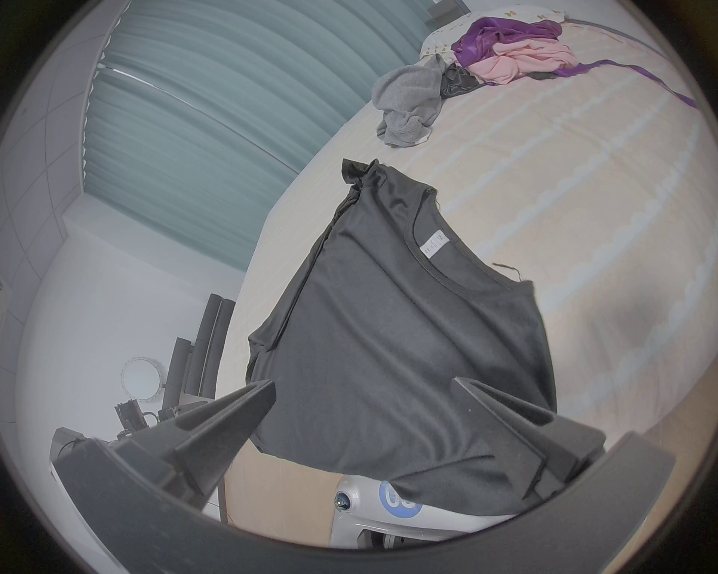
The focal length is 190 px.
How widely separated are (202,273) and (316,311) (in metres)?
2.518

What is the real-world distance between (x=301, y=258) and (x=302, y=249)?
0.029m

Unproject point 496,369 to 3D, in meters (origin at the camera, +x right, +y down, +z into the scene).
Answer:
(0.103, 0.061, 0.119)

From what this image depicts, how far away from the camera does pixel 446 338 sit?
0.159 meters

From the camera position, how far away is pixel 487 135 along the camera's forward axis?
0.202 m

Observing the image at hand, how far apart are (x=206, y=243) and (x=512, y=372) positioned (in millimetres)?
2744

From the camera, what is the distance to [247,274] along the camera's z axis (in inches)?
40.01

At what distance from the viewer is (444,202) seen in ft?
0.727

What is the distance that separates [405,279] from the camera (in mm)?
214

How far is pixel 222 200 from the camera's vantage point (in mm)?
1554

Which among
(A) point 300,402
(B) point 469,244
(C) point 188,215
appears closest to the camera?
(B) point 469,244

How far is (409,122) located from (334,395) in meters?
0.454

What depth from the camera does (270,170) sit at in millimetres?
1413

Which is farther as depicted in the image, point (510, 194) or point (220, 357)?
point (220, 357)

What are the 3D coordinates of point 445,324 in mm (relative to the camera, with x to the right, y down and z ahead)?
(77, 33, 162)

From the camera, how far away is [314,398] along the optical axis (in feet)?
0.807

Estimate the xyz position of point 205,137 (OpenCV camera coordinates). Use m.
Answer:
(-1.239, -1.208, 1.047)

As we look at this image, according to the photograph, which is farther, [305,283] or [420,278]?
[305,283]

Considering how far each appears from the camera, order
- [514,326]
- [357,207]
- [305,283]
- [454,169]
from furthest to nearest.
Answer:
[305,283], [357,207], [454,169], [514,326]

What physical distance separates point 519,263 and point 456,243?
0.068 m

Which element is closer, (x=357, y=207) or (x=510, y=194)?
(x=510, y=194)

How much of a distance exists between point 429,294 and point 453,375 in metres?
0.079

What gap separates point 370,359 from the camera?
20.6cm
